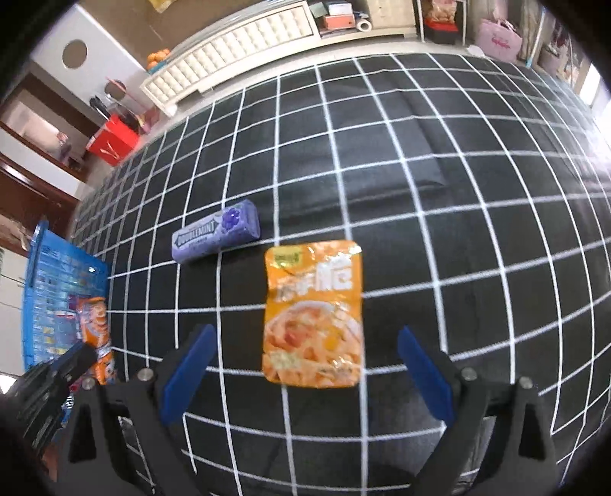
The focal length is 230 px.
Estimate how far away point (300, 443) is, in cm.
12.3
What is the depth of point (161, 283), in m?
0.199
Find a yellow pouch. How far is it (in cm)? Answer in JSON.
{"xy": [312, 334], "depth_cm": 13.8}
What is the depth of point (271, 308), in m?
0.150
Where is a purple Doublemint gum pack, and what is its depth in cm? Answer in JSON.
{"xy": [232, 226], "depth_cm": 16.2}
